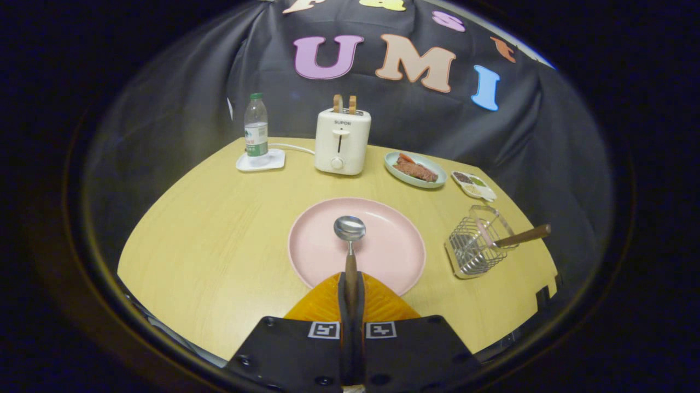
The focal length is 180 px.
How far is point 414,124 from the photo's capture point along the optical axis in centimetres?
68.4

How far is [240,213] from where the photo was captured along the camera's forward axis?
28.8 centimetres

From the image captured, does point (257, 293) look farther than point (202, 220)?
No

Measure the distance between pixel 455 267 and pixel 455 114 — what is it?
762 mm

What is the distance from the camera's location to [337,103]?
39.0 cm

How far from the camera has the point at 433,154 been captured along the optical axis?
76.8 centimetres

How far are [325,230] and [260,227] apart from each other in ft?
0.367

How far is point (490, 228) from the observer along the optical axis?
25.5cm

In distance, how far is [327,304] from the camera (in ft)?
0.301

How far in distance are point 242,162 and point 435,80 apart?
2.714 feet

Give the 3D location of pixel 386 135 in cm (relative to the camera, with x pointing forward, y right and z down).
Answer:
(73.2, 14.8, -34.9)

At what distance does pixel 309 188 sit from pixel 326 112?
21.6cm

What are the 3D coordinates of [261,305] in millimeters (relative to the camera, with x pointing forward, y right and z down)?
(166, -114, 145)

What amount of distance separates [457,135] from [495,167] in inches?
13.78

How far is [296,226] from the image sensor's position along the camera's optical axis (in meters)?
0.256

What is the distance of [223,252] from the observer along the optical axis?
0.215 meters

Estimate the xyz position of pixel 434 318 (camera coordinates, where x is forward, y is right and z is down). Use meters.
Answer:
(0.062, 0.039, 0.064)

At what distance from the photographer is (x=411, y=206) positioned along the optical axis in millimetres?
389

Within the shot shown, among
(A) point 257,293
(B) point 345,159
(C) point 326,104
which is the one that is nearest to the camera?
(A) point 257,293

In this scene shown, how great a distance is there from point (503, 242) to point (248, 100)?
97.3 centimetres

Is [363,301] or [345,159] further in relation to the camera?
[345,159]

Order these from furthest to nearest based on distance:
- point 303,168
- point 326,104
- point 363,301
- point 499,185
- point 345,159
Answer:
point 499,185
point 326,104
point 303,168
point 345,159
point 363,301

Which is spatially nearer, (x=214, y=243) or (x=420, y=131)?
(x=214, y=243)
